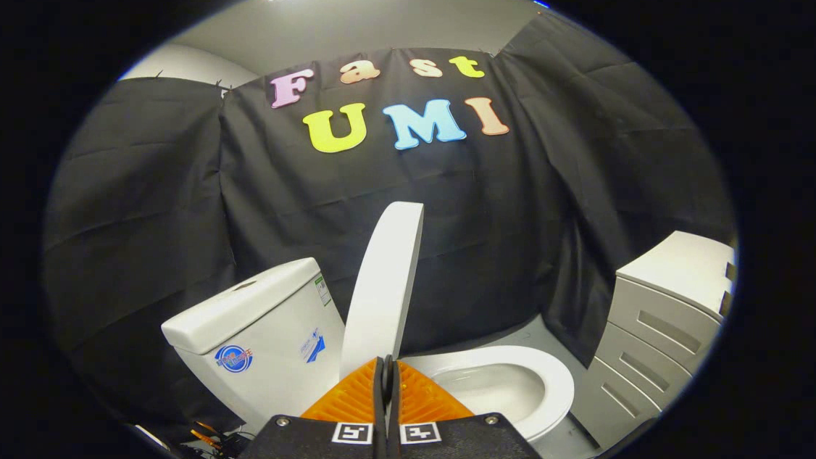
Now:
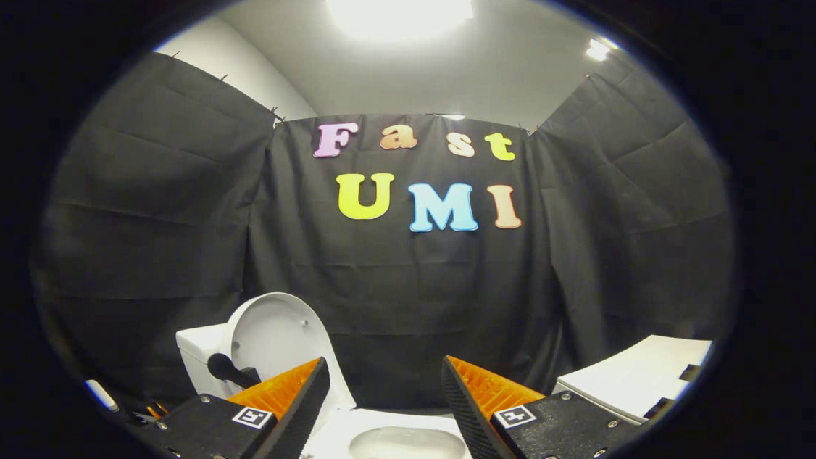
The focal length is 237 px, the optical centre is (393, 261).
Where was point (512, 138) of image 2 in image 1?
[477, 59]
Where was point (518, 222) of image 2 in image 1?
[505, 129]
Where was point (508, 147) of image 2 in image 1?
[475, 67]
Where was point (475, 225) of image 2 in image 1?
[463, 134]
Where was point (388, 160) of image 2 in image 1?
[354, 92]
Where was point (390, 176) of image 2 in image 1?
[360, 105]
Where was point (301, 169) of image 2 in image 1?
[262, 122]
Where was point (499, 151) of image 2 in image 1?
[467, 70]
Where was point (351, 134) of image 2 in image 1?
[308, 79]
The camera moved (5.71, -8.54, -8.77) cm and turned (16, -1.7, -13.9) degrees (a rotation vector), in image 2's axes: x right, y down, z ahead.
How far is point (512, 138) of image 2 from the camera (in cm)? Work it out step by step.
Match in image 1: (477, 59)
Lens distortion: too large to triangulate
Estimated depth: about 130.2 cm
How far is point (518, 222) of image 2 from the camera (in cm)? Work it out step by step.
Match in image 1: (505, 129)
Lens distortion: too large to triangulate
Estimated depth: about 117.7 cm
